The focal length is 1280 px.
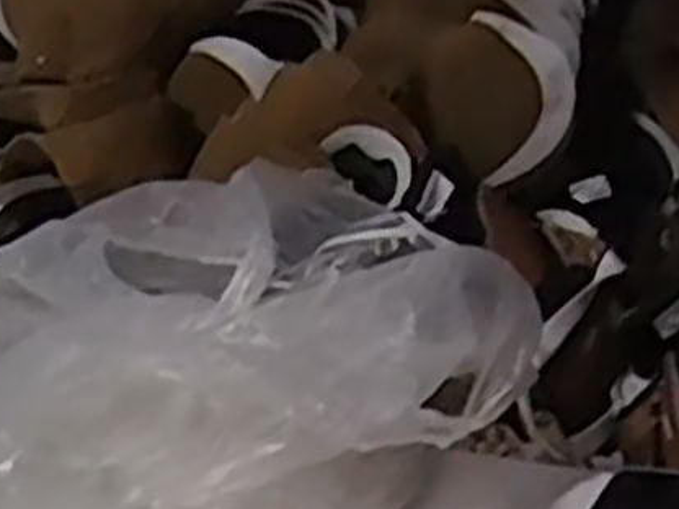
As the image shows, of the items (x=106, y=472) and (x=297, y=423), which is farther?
(x=106, y=472)

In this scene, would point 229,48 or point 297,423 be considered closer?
point 297,423

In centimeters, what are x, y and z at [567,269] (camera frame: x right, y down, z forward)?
(18.6, 1.3, 104.9)

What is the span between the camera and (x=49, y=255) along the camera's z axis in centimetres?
90.7

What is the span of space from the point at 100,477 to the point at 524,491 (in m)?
0.290

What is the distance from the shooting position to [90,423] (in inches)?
31.65

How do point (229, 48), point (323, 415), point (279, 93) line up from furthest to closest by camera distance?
point (229, 48), point (279, 93), point (323, 415)

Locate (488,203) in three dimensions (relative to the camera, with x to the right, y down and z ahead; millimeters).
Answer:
(117, -40, 1009)

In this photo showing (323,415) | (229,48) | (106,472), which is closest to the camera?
(323,415)

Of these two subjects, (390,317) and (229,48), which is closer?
(390,317)

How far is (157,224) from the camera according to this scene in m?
0.945

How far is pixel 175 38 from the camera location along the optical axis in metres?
1.403

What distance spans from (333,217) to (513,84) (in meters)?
0.501

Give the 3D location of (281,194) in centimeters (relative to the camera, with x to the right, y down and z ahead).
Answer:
(-4.3, -4.4, 95.4)

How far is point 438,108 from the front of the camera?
1389 millimetres

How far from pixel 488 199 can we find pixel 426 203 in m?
0.083

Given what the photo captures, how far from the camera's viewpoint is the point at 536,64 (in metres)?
1.369

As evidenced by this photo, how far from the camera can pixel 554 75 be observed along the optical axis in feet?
4.473

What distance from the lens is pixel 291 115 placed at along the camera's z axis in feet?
3.863

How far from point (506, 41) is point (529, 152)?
4.90 inches

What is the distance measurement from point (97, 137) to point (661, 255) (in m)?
0.580

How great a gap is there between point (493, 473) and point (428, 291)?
0.710 ft

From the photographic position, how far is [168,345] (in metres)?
0.734
